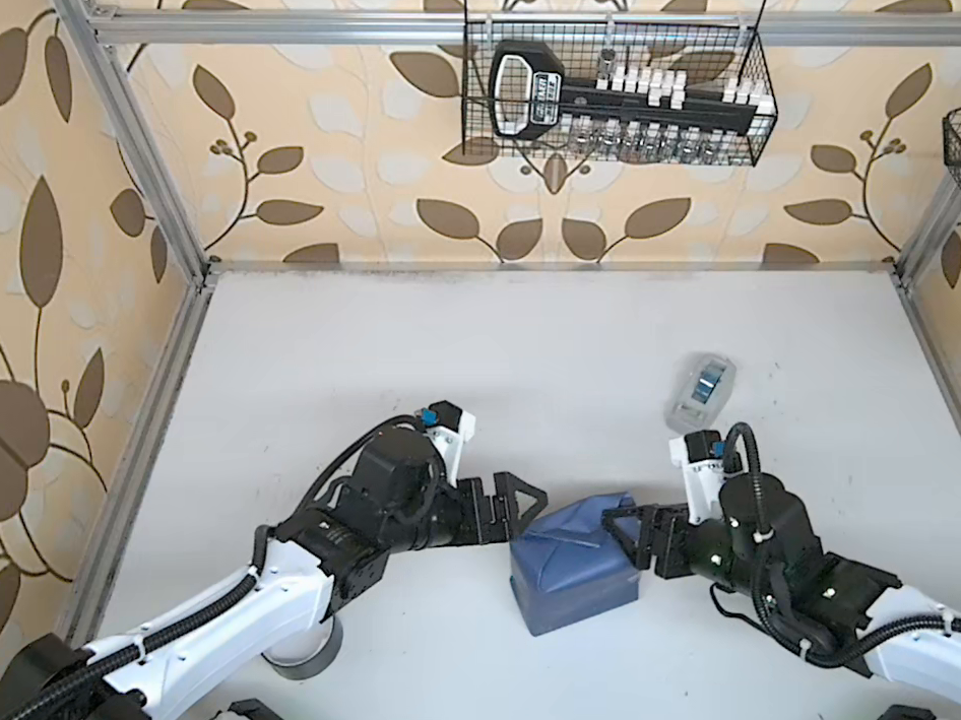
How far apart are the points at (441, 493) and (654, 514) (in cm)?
21.2
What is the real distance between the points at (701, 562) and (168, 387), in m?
0.813
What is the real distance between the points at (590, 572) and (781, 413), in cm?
43.0
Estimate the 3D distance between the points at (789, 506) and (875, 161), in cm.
69.1
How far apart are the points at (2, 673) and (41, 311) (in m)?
0.558
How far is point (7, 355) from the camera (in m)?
0.817
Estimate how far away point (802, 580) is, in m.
0.645
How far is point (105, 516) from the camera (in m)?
1.009
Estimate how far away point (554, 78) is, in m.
0.835
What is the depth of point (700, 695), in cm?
82.2
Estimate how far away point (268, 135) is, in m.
1.079
